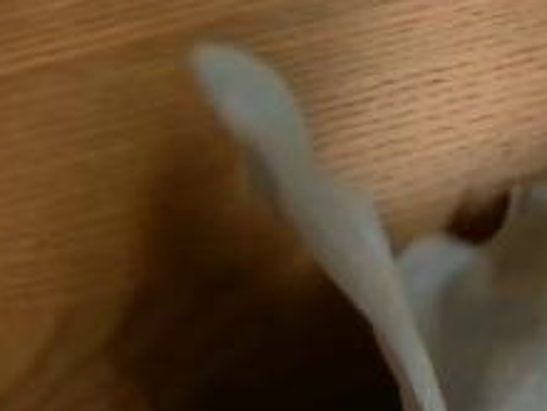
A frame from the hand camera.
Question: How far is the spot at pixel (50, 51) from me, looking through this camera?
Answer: 32.2cm or so.

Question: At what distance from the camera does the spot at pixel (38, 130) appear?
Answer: Estimated at 32.4cm.

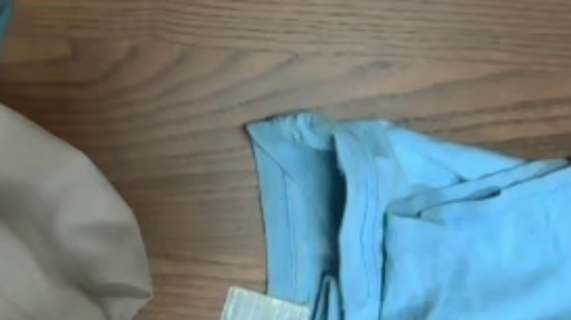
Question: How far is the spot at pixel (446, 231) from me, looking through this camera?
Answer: 41.2cm or so.

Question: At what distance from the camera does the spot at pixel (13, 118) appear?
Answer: Estimated at 28.8cm.

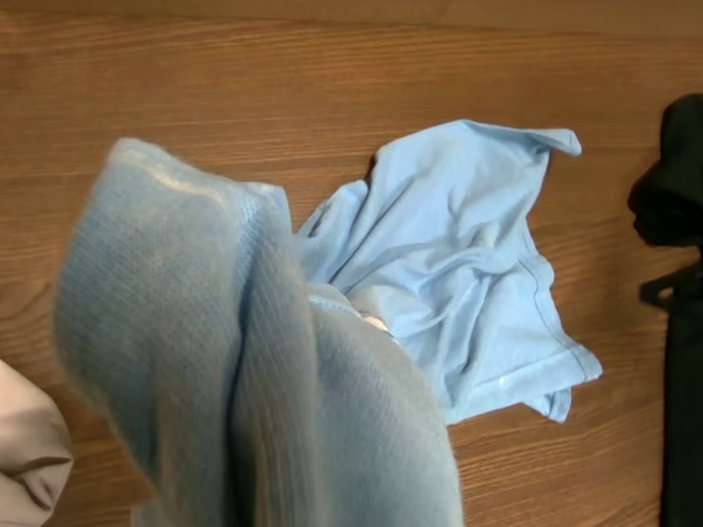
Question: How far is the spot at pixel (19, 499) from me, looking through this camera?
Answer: 24.0cm or so.

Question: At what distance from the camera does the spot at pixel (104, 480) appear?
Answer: Estimated at 32.5cm.

